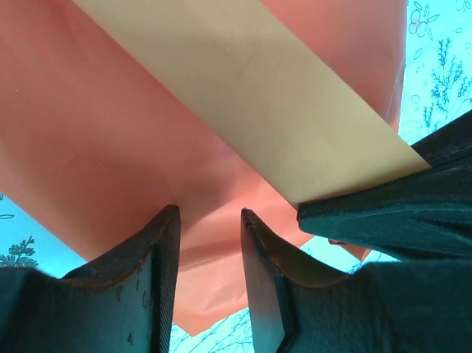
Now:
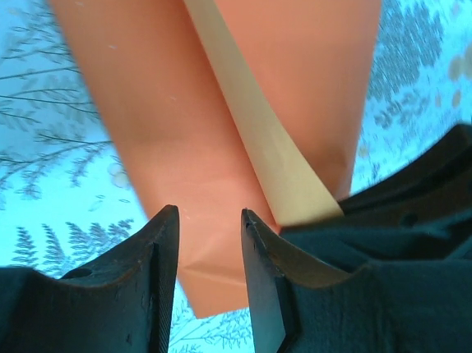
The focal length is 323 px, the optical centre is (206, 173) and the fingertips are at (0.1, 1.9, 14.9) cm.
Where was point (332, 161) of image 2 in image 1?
[374, 55]
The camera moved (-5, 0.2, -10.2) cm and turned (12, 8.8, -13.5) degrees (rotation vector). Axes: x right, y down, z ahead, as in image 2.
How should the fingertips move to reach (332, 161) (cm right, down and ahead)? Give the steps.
In image 1: (374, 55)
Lens distortion: small
Without the rotation = (374, 55) rotated by (-12, -8.8, 13.5) degrees = (323, 164)
Parallax in x = 323 - 332 = -9 px, too small to triangulate
Estimated depth ~ 29.0 cm
Right of the camera = (x - centre x) * depth / focal length = (332 - 206) * 29.0 / 323 = 11.3 cm
Down from the camera = (y - centre y) * depth / focal length = (161 - 173) * 29.0 / 323 = -1.1 cm
From the fingertips = (right, down, depth) - fingertips = (11.3, -1.1, 29.0) - (0.1, 1.9, 14.9) = (11.2, -3.0, 14.1) cm
Between the fingers? no
